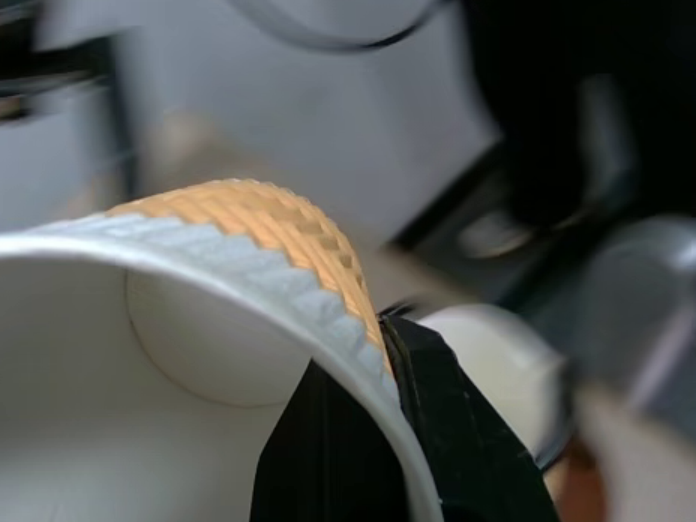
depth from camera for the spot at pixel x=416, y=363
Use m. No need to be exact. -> Maybe 0.07 meters.
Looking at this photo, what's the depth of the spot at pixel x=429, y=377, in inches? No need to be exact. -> Close to 3 inches.
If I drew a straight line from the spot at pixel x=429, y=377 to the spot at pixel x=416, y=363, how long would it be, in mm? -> My estimate is 3 millimeters.
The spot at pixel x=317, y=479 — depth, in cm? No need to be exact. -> Its depth is about 6 centimeters.
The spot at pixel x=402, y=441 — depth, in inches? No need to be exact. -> 2 inches from the camera.
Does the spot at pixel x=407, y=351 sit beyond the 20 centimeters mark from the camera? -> No.
